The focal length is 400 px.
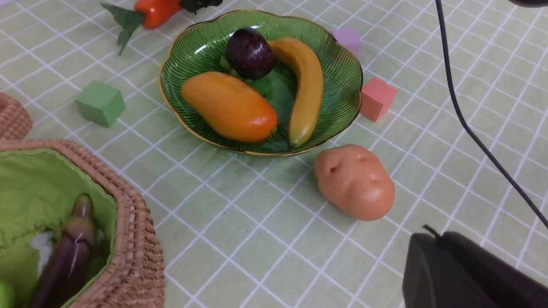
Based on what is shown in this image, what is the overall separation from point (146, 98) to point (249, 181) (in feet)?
0.600

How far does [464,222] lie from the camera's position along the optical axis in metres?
0.441

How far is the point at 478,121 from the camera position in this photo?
53.7 centimetres

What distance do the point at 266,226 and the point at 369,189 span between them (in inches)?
4.45

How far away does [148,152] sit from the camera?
1.530ft

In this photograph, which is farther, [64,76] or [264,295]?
[64,76]

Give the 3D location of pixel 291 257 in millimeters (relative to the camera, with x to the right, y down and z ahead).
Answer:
(18, 104, 399)

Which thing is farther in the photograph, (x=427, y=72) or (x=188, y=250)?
(x=427, y=72)

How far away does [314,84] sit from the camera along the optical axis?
18.98 inches

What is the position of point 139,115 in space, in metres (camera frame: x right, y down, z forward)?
(-0.167, -0.048, 0.502)

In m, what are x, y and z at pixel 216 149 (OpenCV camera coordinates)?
(-0.069, -0.006, 0.477)

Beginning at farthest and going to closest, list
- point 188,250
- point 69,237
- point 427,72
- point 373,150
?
point 427,72 → point 373,150 → point 188,250 → point 69,237

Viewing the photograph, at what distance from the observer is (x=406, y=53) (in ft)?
2.036

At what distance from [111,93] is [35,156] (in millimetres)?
183

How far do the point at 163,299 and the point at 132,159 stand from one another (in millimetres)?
172

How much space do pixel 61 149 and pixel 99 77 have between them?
10.04 inches

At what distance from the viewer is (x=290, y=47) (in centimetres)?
52.3

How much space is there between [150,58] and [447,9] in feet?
1.643

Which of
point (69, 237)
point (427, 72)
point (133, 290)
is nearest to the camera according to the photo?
point (133, 290)

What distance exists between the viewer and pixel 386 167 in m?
0.481

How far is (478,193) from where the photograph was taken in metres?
0.467

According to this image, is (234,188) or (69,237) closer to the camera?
(69,237)

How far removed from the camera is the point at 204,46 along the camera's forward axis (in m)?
0.541
